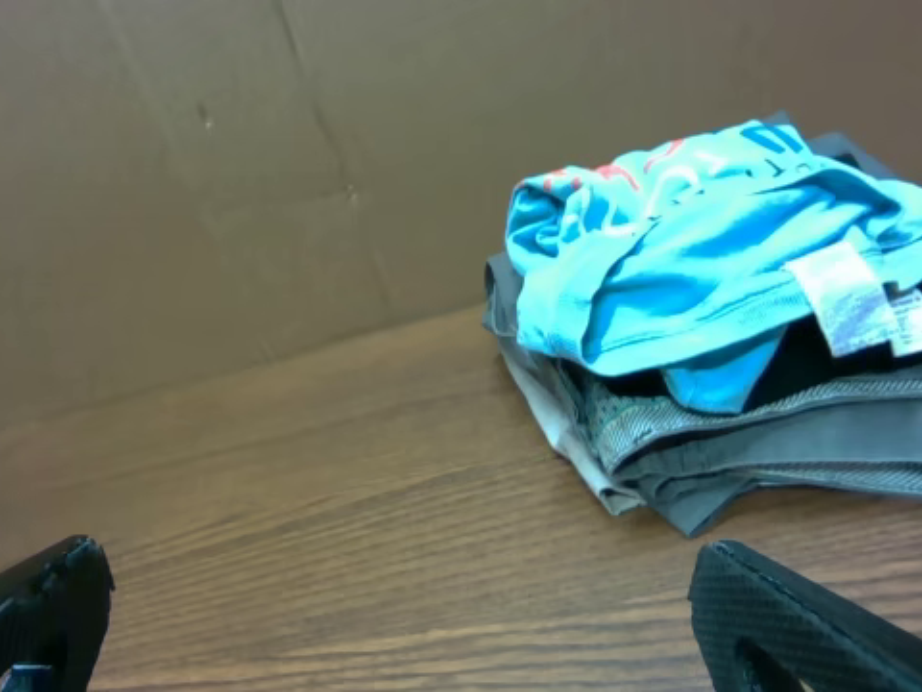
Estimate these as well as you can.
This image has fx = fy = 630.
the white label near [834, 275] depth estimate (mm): 264
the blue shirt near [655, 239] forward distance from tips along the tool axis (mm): 220
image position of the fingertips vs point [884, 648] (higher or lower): higher
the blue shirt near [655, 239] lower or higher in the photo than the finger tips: higher
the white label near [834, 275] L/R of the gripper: right
